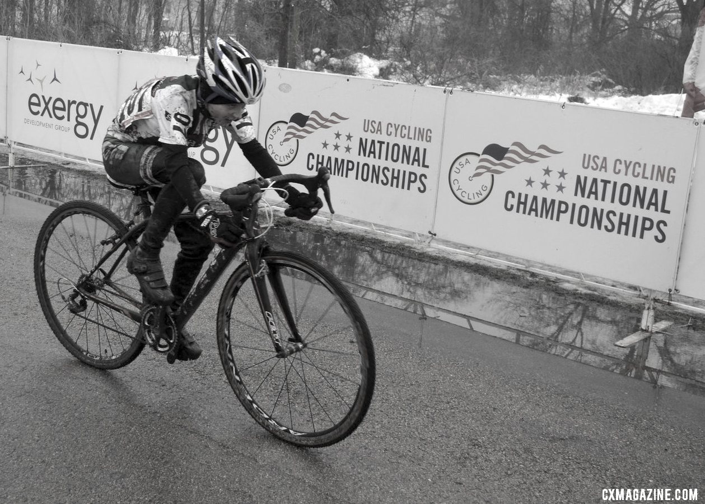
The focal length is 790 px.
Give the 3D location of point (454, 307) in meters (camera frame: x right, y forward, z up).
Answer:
(0.86, 6.67, -0.47)

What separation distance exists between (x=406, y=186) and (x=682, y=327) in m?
3.18

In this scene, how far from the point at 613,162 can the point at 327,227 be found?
351 centimetres

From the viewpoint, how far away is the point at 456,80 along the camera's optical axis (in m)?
27.9

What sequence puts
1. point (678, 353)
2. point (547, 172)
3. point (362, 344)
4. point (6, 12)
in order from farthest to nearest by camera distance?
1. point (6, 12)
2. point (547, 172)
3. point (678, 353)
4. point (362, 344)

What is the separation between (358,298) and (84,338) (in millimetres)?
2492

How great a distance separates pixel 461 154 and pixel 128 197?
4.37m

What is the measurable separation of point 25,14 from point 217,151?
22.1 m

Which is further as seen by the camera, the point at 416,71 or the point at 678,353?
the point at 416,71

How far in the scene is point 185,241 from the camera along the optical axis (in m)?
4.16

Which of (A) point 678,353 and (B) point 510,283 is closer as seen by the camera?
(A) point 678,353

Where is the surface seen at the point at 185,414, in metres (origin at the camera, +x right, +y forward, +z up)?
(-0.88, 4.18, -0.86)

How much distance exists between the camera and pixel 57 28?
90.0ft

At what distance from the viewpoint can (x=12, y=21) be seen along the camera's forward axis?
28.4m

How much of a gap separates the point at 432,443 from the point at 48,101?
949 centimetres

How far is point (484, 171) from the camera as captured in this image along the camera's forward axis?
787 centimetres

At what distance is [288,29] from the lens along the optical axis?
25438 mm

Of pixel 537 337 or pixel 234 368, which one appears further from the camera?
pixel 537 337

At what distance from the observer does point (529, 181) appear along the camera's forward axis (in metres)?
7.57

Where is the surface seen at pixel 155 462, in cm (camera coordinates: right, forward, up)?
(-91, 368, -98)

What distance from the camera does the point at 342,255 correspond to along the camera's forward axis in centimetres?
814

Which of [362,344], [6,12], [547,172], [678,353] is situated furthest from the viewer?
[6,12]

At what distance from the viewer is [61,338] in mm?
4875
